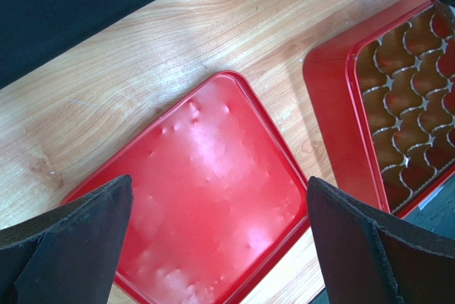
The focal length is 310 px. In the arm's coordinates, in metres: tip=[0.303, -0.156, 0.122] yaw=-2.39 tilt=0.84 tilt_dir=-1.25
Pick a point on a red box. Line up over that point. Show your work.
Red box: pixel (336, 60)
Where the gripper would land: (160, 152)
Offset right in the image ~ 0.143 m
Offset up in the image ~ 0.078 m
Image right, in the arm's axes = (cos(yaw), sin(yaw)) = (cos(-2.39), sin(-2.39)) = (-0.731, -0.683)
Image up, in the arm's axes = (-sin(yaw), cos(yaw)) = (0.683, -0.731)
Move = offset right * image right + offset up * image up = 0.143 * (-0.731, -0.683) + 0.078 * (0.683, -0.731) = (-0.051, -0.155) m
Goal = tip + move = (0.303, -0.156) + (-0.051, -0.155) = (0.252, -0.311) m
Distance to move = sqrt((-0.051)**2 + (-0.155)**2) = 0.163 m
Lined up to begin with (within 0.02 m)? 0.163 >= 0.02, so no
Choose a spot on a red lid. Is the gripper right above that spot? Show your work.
Red lid: pixel (219, 219)
Where the gripper would land: (160, 152)
Offset right in the image ~ 0.054 m
Offset up in the image ~ -0.065 m
Image right, in the arm's axes = (cos(yaw), sin(yaw)) = (cos(-2.39), sin(-2.39)) = (-0.731, -0.683)
Image up, in the arm's axes = (-sin(yaw), cos(yaw)) = (0.683, -0.731)
Move = offset right * image right + offset up * image up = 0.054 * (-0.731, -0.683) + (-0.065) * (0.683, -0.731) = (-0.084, 0.011) m
Goal = tip + move = (0.303, -0.156) + (-0.084, 0.011) = (0.219, -0.145) m
Distance to move = sqrt((-0.084)**2 + 0.011**2) = 0.085 m
Lined up (within 0.02 m)? 0.085 >= 0.02, so no
